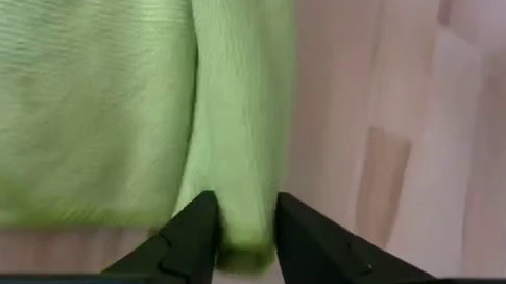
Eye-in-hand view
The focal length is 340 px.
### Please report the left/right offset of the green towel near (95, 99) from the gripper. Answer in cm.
4.8 cm to the left

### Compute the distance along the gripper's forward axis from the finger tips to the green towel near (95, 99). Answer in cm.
0.6 cm

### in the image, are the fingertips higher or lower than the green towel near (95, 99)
lower

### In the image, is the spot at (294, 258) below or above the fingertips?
below

